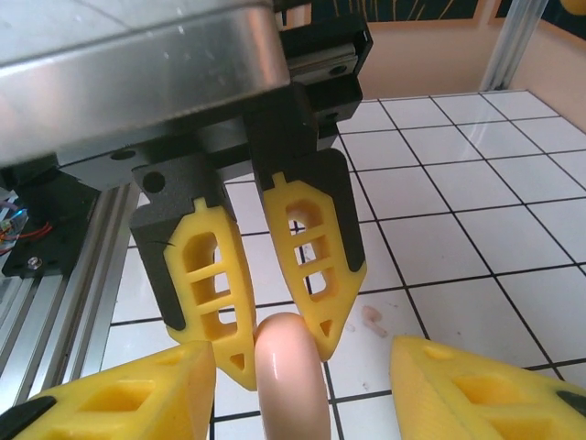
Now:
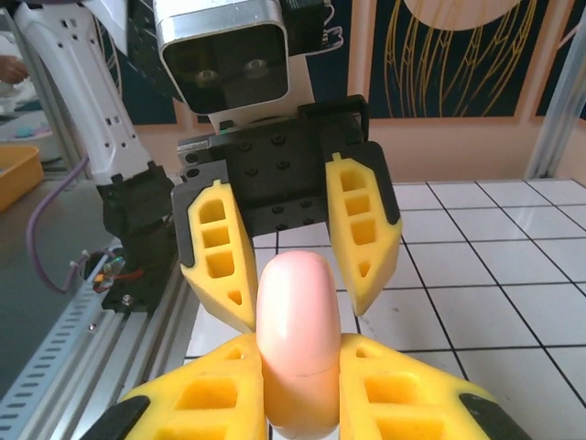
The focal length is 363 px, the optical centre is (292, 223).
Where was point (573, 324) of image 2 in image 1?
[522, 249]
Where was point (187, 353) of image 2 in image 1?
[113, 319]
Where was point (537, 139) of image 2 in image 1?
[495, 46]
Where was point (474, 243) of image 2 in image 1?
[428, 166]
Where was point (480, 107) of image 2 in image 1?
[437, 8]
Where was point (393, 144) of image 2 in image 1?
hidden
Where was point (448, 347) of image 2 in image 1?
[399, 285]
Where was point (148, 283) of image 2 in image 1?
[61, 240]
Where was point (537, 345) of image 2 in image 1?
[488, 274]
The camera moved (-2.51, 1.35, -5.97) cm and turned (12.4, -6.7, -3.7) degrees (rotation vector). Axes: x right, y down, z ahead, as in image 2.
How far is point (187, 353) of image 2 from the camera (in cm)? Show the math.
Match in image 1: (113, 319)
Lens distortion: small
Without the rotation = (113, 319) rotated by (-12.4, 6.7, 3.7) degrees = (143, 391)
Parallax in x = 143 - 187 = -44 px
Pixels from centre = 143 - 292 = -149 px
Depth = (focal length * move right - pixels from centre * move ahead) / parallax = (363 * (-2.51) - (-149) * (-5.97)) / (-44) = (-911.13 - 889.53) / (-44) = -1800.66 / (-44) = 40.9 cm
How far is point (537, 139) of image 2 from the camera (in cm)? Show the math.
Match in image 1: (495, 46)
Lens distortion: small
Without the rotation = (495, 46) rotated by (-12.4, 6.7, 3.7) degrees = (545, 140)
Parallax in x = 545 - 537 = 8 px, too small to triangulate
Depth by eye: about 77.5 cm
